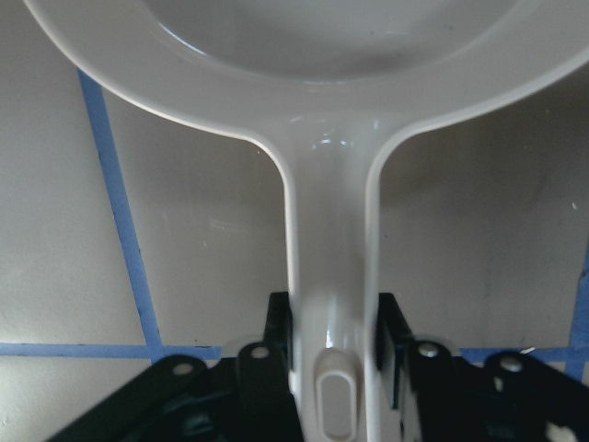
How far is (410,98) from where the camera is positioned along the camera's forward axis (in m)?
0.16

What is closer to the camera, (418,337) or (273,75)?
(418,337)

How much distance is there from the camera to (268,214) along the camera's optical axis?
220 mm

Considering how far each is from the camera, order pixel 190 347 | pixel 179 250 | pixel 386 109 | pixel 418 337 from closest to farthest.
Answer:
pixel 418 337
pixel 386 109
pixel 179 250
pixel 190 347

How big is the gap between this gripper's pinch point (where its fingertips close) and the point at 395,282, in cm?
7.8

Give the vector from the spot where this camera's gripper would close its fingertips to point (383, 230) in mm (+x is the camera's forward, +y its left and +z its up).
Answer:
(58, -30, 33)

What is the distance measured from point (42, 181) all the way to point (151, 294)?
0.271ft

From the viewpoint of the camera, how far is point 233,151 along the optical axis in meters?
0.21

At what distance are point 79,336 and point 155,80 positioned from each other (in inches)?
7.12

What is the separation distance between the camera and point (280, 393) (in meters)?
0.09

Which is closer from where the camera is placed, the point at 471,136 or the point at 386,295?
the point at 386,295

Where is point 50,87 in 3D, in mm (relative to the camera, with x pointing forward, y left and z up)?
(207, 121, 64)

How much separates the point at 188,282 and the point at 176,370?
0.14 m

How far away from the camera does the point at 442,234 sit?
215 mm

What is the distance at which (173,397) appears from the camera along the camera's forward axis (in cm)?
9.5

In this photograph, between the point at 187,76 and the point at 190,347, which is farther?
the point at 190,347

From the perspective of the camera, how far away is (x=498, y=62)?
0.15 metres

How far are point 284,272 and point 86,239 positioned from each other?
0.363 ft

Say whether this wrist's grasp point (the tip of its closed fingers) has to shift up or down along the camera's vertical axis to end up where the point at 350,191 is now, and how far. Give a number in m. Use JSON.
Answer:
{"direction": "up", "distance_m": 0.049}

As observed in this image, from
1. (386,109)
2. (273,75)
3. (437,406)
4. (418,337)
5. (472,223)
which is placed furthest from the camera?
(472,223)

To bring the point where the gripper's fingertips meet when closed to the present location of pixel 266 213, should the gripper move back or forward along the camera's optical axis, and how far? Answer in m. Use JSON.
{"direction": "forward", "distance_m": 0.061}

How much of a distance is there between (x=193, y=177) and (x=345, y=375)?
0.401 ft

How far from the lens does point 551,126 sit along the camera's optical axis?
0.628 feet

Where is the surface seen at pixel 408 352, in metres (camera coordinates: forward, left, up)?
(0.112, -0.028, -0.035)

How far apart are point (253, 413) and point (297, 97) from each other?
12.8 centimetres

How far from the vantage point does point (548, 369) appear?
0.335ft

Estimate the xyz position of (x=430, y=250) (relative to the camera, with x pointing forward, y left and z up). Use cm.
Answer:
(21.9, -6.5, -1.6)
